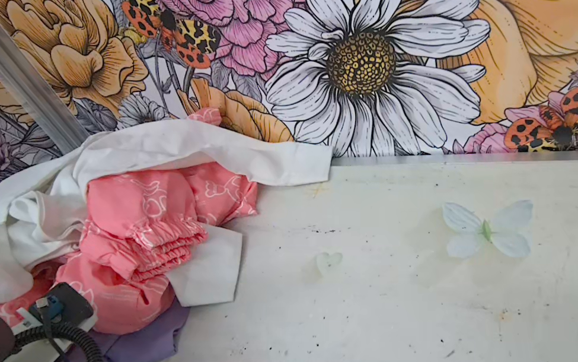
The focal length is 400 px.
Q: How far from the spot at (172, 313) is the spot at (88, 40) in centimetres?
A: 46.6
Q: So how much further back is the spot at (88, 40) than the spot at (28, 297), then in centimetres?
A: 26.1
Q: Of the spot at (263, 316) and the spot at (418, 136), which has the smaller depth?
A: spot at (263, 316)
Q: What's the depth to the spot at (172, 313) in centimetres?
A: 49.3
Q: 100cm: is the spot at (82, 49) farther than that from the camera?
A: No
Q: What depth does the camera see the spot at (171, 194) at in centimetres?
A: 51.5
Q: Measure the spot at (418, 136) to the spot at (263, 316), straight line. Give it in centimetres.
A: 31.3
